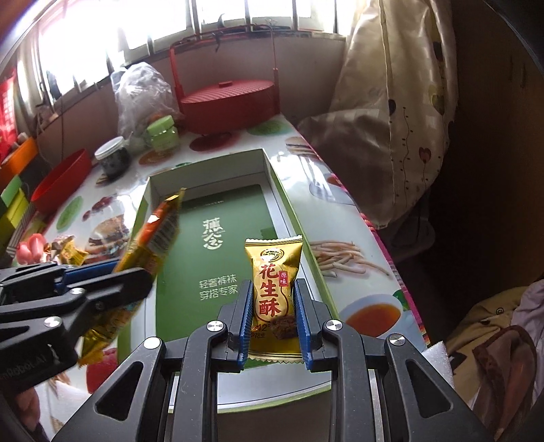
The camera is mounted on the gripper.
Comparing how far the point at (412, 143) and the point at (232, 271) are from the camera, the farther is the point at (412, 143).
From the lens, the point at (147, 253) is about 11 cm away.
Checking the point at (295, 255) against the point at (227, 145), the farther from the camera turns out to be the point at (227, 145).
